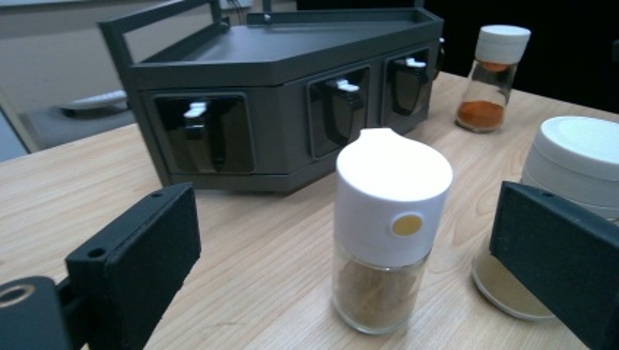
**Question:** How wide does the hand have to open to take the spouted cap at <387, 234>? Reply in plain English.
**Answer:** My estimate is 5.7cm.

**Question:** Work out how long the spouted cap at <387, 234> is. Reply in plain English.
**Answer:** Somewhere around 8.1cm.

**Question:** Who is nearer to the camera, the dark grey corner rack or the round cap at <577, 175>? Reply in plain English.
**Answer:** I'd say the round cap.

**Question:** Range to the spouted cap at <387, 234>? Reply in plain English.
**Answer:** It's roughly 17.4cm from the lens.

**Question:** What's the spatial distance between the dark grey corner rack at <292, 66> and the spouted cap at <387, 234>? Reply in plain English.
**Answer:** Roughly 18.3cm.

